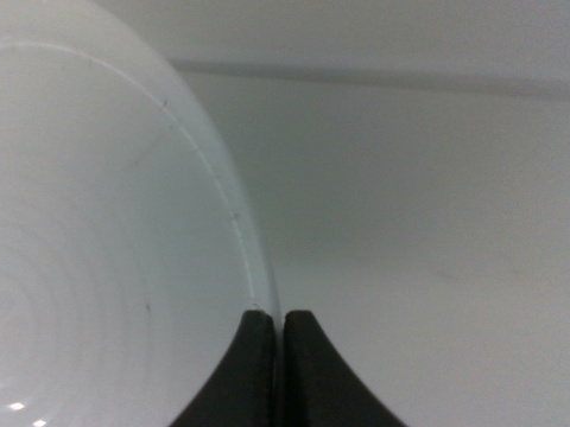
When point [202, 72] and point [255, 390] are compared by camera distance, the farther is point [202, 72].
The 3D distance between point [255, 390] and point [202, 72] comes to 8 in.
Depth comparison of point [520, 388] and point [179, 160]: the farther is point [520, 388].
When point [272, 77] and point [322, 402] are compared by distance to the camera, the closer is point [322, 402].
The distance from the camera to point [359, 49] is 10 in.
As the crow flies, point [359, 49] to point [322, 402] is 8 in.
